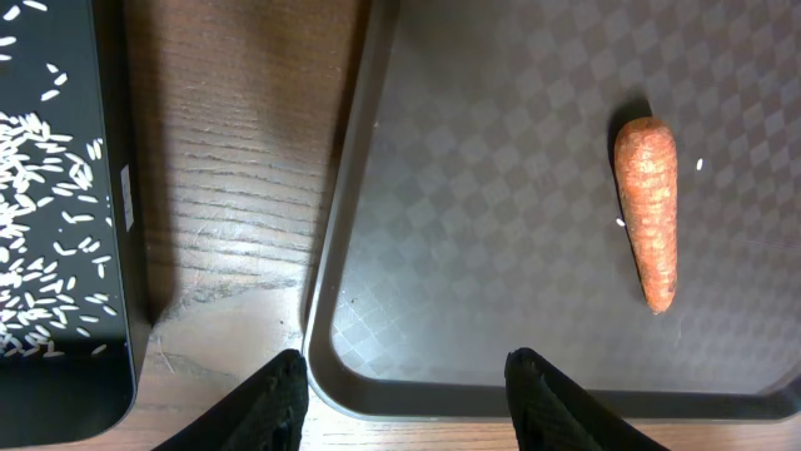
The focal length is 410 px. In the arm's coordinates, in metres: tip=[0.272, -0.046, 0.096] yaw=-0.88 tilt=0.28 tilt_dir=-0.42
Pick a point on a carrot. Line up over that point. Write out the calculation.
Carrot: at (646, 163)
Going straight down, the gripper lands at: (345, 226)
Offset right in the picture ≈ 0.140 m
Offset up in the picture ≈ 0.030 m
Picture right, in the arm's axes = (cos(yaw), sin(yaw)) = (cos(-0.88), sin(-0.88)) = (0.637, -0.771)
Picture up, in the arm's axes = (-sin(yaw), cos(yaw)) = (0.771, 0.637)
Move = offset right × picture right + offset up × picture up = 0.140 × (0.637, -0.771) + 0.030 × (0.771, 0.637) = (0.112, -0.089) m
New position = tip + move = (0.272, -0.046) + (0.112, -0.089) = (0.384, -0.135) m
Distance to move = √(0.112² + (-0.089)²) = 0.143 m
Lined up before moving (within 0.02 m)? 0.143 ≥ 0.02, so no
